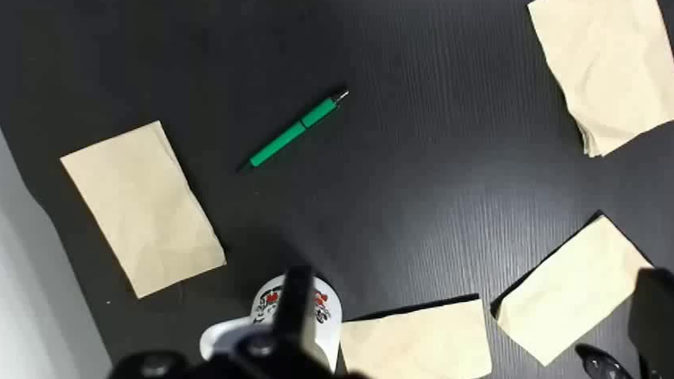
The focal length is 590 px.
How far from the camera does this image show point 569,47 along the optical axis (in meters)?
0.55

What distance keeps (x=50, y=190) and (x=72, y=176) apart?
1.21 inches

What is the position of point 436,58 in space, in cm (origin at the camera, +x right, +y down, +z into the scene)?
(9.4, -12.3, 56.0)

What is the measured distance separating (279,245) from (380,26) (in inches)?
9.69

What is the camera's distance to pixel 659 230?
62.2 cm

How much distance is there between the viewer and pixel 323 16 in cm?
54.9

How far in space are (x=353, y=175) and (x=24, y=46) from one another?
0.33 meters

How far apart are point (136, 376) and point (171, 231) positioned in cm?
53.5

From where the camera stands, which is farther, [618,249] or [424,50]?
[618,249]

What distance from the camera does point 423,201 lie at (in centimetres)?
61.1

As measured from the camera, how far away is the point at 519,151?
0.59 meters

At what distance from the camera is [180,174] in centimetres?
60.0

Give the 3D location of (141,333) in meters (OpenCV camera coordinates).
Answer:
(-0.221, 0.164, 0.669)

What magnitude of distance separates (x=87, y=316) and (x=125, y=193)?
0.23 meters

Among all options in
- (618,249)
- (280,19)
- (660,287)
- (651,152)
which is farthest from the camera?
(618,249)

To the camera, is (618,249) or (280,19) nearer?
(280,19)

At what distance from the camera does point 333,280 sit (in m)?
0.65

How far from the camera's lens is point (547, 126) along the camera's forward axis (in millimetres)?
583

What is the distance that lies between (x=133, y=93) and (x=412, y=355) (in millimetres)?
415

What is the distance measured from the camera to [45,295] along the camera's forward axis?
68.7 cm

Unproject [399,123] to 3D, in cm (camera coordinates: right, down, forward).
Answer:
(6.2, -6.5, 58.3)

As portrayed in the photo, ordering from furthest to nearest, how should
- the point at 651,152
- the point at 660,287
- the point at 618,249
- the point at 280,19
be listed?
the point at 618,249, the point at 651,152, the point at 280,19, the point at 660,287

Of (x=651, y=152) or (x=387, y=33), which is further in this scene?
(x=651, y=152)
